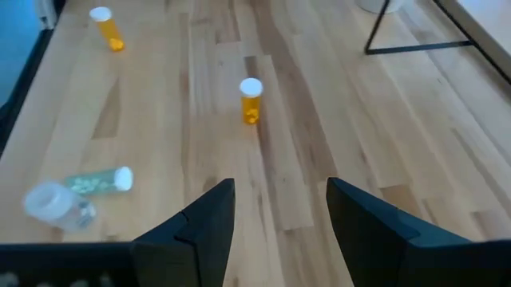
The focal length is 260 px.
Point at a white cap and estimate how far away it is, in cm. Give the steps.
Pixel: (251, 86)
Edges: (239, 88), (263, 88)
Span in the image = 263 - 239 = 24 px
True span ≈ 2.7 cm
Distance from the camera = focal length * true span / span in the image = 260 * 2.7 / 24 = 29.2 cm
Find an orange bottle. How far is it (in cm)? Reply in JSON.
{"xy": [100, 13], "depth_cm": 37.0}
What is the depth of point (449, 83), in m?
0.399
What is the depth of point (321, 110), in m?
0.363
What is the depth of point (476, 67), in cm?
42.0
